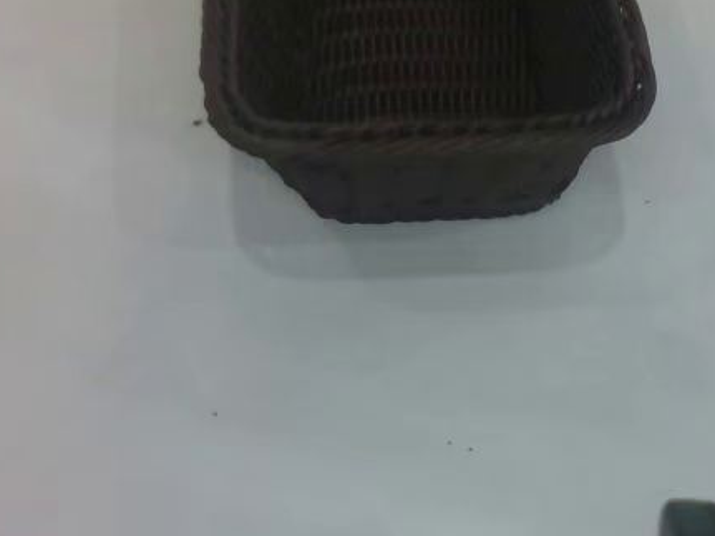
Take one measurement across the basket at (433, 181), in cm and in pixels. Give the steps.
True span ≈ 19.6 cm
Edge pixels: (199, 69), (654, 69)
Apparent span = 654 − 199 = 455 px
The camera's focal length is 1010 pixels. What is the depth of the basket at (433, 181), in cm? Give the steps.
Depth = focal length × true span ÷ apparent span = 1010 × 19.6 ÷ 455 = 43.5 cm
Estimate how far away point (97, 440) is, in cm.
45.6
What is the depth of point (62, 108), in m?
0.550
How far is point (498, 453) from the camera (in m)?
0.466
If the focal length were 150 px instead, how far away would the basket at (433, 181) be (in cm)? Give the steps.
Depth = focal length × true span ÷ apparent span = 150 × 19.6 ÷ 455 = 6.5 cm
